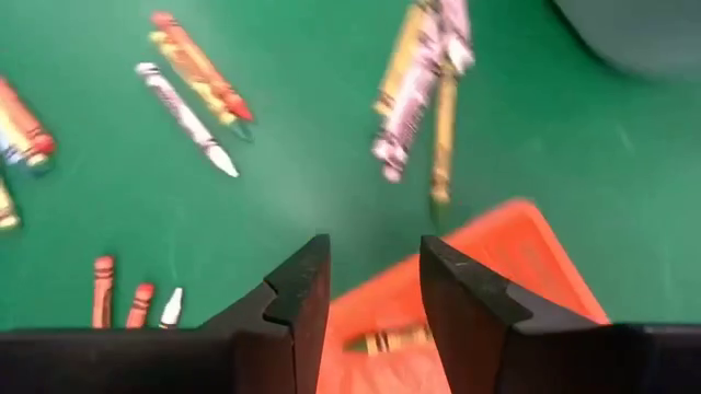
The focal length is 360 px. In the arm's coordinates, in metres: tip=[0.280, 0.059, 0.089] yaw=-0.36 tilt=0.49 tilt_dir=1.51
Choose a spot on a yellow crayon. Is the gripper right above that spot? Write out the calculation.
Yellow crayon: at (408, 39)
Going straight down, the gripper lands at: (393, 245)
Error right in the picture ≈ 0.009 m
Error up in the picture ≈ 0.117 m
Picture right, in the arm's axes = (cos(yaw), sin(yaw)) = (cos(-0.36), sin(-0.36)) = (0.936, -0.352)
Picture up, in the arm's axes = (-sin(yaw), cos(yaw)) = (0.352, 0.936)
Move = error right × picture right + error up × picture up = 0.009 × (0.936, -0.352) + 0.117 × (0.352, 0.936) = (0.050, 0.106) m
New position = tip + move = (0.280, 0.059) + (0.050, 0.106) = (0.330, 0.165) m
Distance to move = √(0.050² + 0.106²) = 0.117 m
Lined up (within 0.02 m)? 0.117 ≥ 0.02, so no
